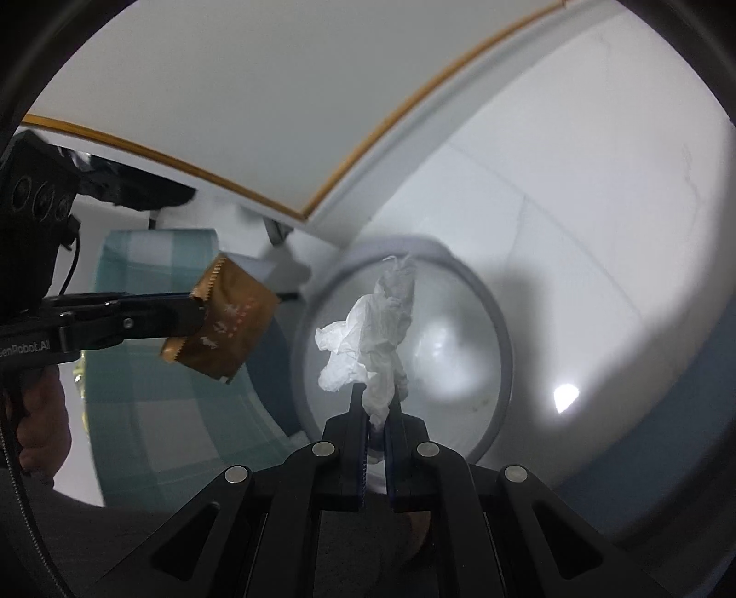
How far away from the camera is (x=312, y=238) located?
0.60m

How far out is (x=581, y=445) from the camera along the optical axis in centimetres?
27.2

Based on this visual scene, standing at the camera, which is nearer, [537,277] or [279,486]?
[279,486]

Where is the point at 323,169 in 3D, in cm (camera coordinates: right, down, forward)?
(-7.9, -22.9, 38.8)

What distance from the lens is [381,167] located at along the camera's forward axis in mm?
430

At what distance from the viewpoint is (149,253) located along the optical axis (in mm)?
304

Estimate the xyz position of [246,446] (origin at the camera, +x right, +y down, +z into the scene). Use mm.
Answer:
(-138, 138, 261)

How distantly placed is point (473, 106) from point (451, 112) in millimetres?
53

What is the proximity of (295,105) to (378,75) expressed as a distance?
0.418ft

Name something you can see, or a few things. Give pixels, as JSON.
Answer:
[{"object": "crumpled white tissue", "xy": [372, 336]}]

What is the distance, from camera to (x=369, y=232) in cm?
50.1

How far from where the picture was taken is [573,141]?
0.30 m

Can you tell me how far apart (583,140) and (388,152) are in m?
0.33

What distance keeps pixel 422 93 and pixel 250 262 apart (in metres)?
0.41

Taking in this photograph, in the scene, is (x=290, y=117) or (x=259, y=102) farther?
(x=290, y=117)

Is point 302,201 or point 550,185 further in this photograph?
point 302,201

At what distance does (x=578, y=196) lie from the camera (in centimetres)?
29.9

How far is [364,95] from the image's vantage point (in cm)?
30.8
